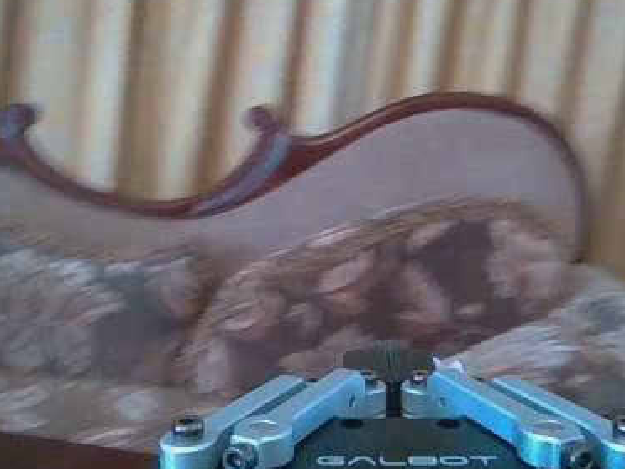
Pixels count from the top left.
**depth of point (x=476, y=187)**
Roughly 144.8cm

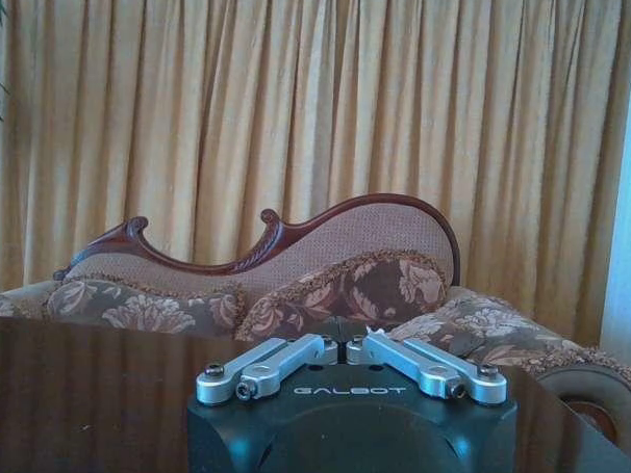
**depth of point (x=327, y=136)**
Roughly 221.4cm

